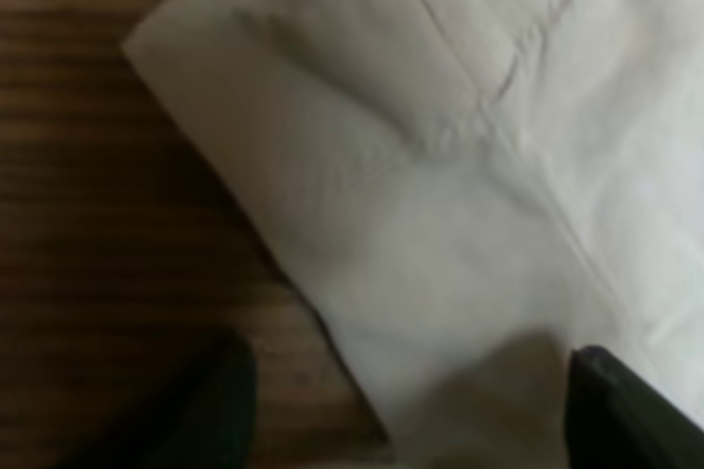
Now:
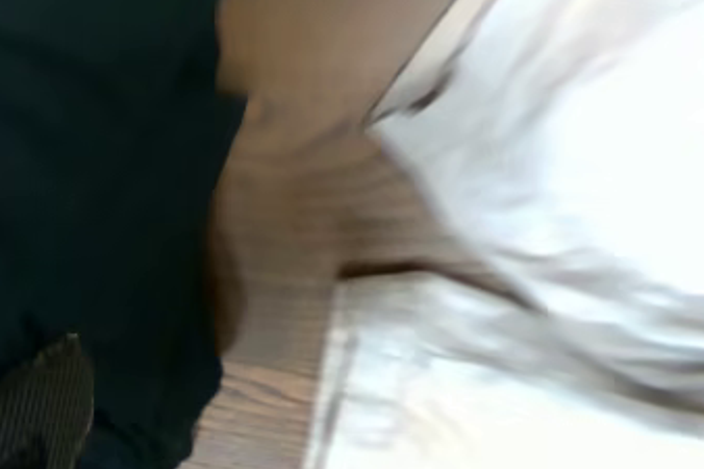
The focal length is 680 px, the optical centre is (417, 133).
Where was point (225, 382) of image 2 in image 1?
out of view
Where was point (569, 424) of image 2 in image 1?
out of view
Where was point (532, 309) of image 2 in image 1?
out of view
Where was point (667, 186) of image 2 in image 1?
out of view
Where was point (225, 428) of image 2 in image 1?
out of view
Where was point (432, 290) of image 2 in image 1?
out of view
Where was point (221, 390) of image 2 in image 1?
out of view
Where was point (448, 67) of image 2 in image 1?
out of view
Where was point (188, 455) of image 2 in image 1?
out of view
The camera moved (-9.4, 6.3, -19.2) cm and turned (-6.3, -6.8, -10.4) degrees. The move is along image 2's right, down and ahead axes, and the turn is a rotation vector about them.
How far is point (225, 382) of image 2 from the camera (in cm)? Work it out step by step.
Match in image 1: out of view, so can't triangulate
Depth by eye ≈ 30.6 cm
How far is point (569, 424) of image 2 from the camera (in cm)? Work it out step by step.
Match in image 1: out of view, so can't triangulate
Depth by eye ≈ 31.7 cm
